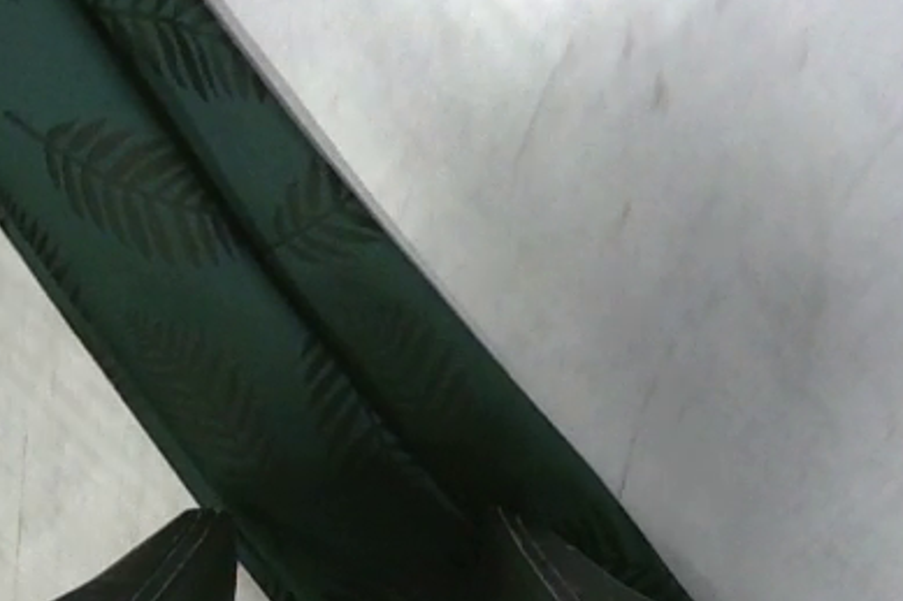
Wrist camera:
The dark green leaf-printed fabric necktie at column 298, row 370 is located 1 inch from the end effector's fingertips.
